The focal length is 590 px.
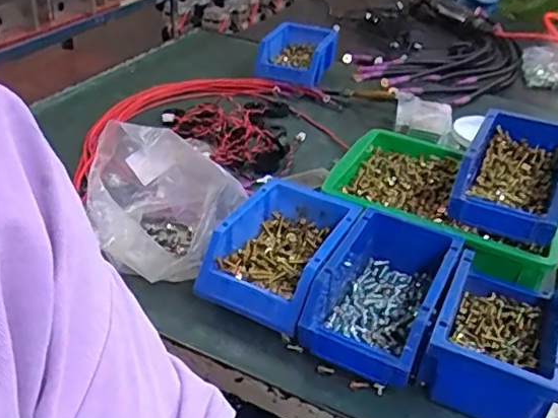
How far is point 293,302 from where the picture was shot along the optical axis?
1.753 ft

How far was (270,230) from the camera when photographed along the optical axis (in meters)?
0.634

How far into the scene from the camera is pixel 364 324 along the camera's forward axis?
561mm

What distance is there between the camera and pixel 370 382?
0.508 m

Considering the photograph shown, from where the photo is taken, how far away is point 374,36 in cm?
134.3

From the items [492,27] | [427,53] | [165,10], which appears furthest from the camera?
[165,10]

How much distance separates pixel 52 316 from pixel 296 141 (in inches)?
27.41

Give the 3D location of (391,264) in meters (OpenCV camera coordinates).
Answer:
(0.118, 0.058, 0.623)

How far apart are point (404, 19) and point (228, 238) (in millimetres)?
1098

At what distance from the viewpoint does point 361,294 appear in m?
0.594

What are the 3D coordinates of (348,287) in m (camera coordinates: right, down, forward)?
(0.069, 0.079, 0.596)

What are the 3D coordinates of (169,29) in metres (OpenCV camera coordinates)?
(-0.480, -0.784, 2.595)

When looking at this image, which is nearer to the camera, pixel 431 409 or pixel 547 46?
pixel 431 409

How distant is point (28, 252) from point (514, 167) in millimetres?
597

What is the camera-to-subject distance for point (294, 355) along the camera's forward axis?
0.534 meters

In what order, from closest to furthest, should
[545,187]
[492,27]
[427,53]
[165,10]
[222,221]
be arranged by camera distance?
[222,221] → [545,187] → [427,53] → [492,27] → [165,10]

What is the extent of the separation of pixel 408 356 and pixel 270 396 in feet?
0.403

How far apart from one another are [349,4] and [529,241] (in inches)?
37.34

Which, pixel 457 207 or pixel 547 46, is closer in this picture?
pixel 457 207

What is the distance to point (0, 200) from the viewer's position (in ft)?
0.608

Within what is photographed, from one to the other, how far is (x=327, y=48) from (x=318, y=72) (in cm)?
5.2

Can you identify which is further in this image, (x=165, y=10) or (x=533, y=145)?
(x=165, y=10)

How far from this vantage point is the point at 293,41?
3.650 feet
